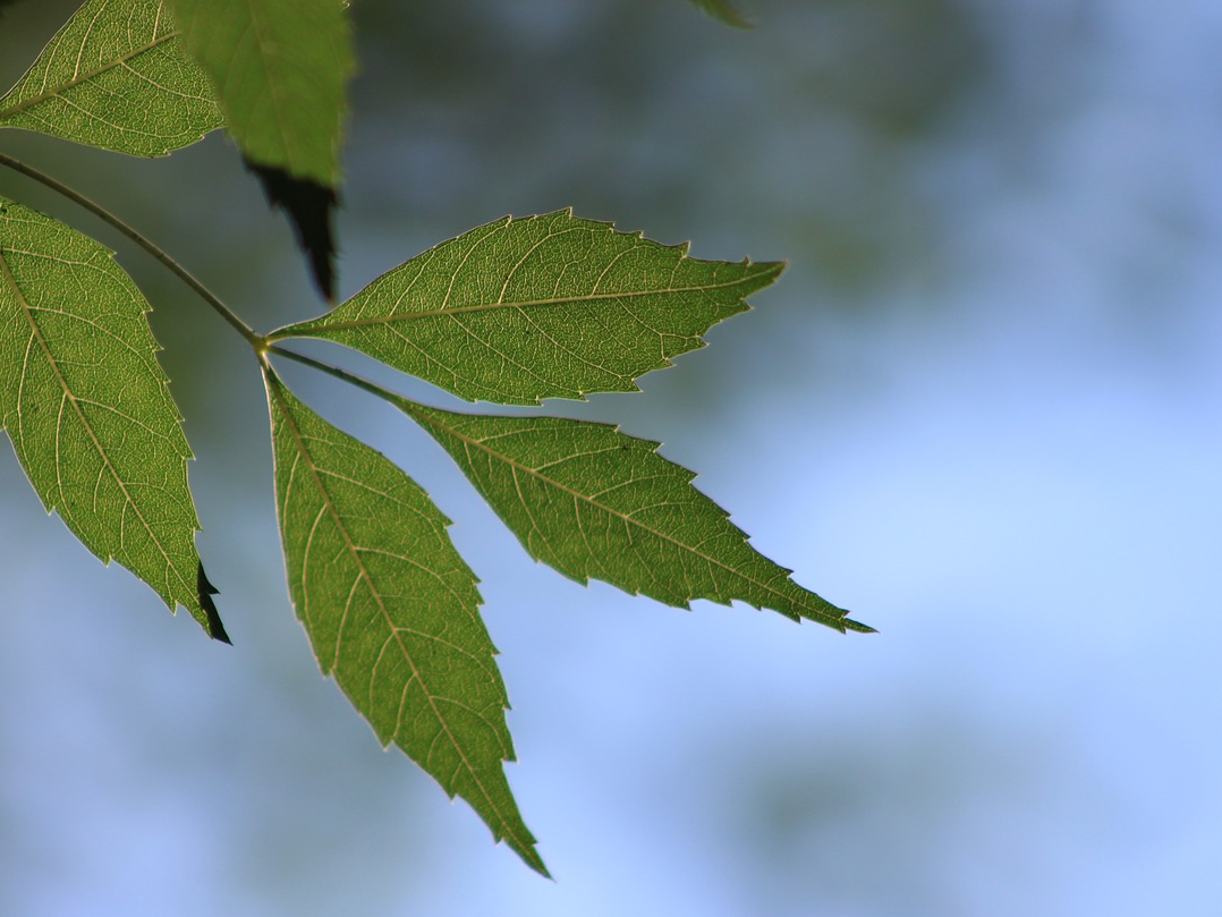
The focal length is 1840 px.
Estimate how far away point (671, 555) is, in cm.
28.7
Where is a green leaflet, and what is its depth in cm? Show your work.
Pixel: (541, 311)
Edges: (270, 337), (775, 276)
Size in the image = √((775 − 270)² + (337 − 276)²) = 509 px
Physical size ≈ 7.8 cm
Depth = focal length × physical size ÷ size in the image = 1840 × 7.8 ÷ 509 = 28.2 cm
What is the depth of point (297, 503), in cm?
28.5
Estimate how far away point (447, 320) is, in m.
0.29
